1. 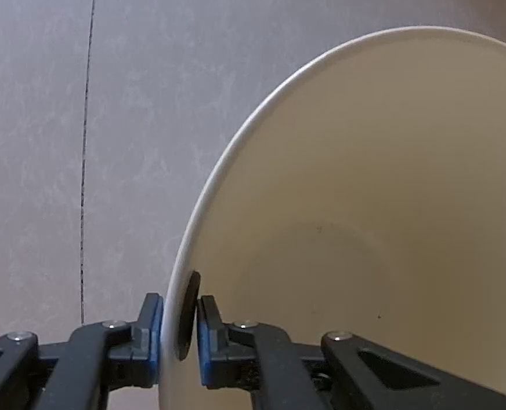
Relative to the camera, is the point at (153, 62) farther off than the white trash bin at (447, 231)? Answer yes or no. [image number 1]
Yes
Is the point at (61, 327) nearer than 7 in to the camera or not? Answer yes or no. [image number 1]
No
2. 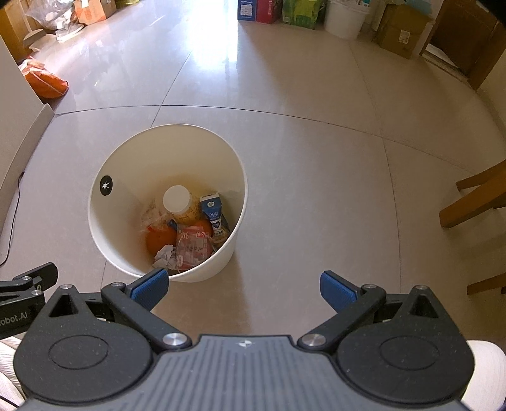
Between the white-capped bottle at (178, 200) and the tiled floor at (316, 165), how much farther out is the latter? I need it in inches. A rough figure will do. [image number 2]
7 in
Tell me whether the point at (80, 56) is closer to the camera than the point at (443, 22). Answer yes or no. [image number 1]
Yes
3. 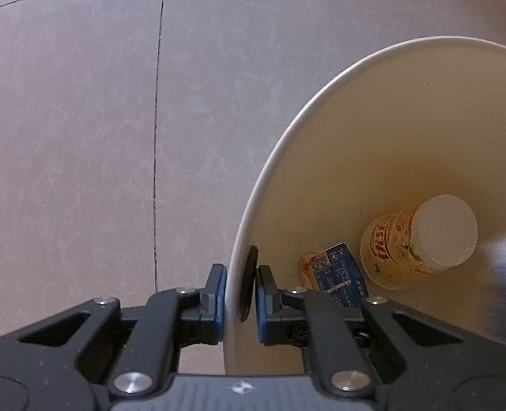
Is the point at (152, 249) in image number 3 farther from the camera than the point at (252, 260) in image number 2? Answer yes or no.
No
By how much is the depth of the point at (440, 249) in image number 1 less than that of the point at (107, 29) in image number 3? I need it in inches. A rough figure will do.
7 in
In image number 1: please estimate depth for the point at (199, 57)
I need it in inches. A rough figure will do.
16 in
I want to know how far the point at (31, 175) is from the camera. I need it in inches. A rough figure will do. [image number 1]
14 in
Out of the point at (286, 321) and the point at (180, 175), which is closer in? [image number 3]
The point at (286, 321)
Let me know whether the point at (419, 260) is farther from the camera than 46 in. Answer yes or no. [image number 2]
No
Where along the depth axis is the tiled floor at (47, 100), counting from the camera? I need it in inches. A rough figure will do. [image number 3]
16 in
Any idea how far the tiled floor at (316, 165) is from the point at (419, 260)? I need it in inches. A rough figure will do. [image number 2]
15 in
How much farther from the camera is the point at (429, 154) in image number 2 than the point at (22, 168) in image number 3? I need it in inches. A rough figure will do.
9 in
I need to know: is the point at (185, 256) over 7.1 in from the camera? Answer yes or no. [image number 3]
Yes
